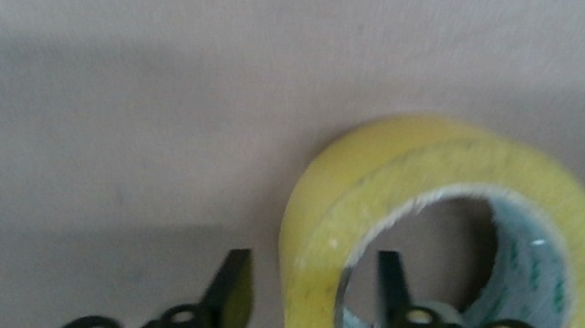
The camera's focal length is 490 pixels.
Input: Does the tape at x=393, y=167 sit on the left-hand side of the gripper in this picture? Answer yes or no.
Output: No
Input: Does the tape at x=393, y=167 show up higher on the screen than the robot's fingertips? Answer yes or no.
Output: Yes
